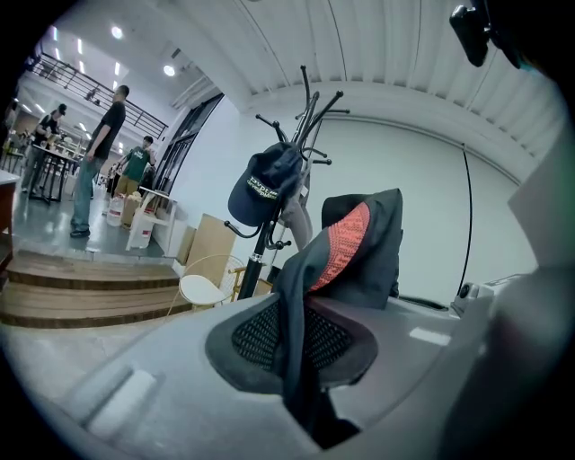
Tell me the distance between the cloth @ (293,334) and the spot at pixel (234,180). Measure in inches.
~63.5in.
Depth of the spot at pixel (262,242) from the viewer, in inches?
~16.8in.
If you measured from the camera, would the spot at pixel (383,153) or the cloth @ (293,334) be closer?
The cloth @ (293,334).
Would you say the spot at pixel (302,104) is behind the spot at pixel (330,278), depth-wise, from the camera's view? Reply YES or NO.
YES.
